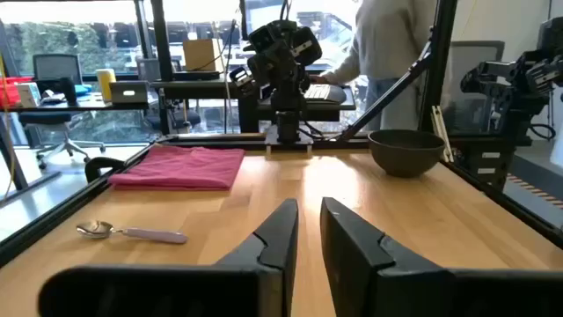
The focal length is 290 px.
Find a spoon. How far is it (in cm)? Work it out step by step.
Position in the image: (94, 229)
Endpoints: (76, 228), (183, 235)
Span in the image = √((183 − 76)² + (235 − 228)²) = 107 px
Physical span ≈ 16.0 cm
Distance from the camera = focal length × physical span / span in the image = 290 × 16.0 / 107 = 43.4 cm
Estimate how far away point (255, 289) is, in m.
0.04
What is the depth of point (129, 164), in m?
0.65
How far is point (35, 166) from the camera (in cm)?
290.1
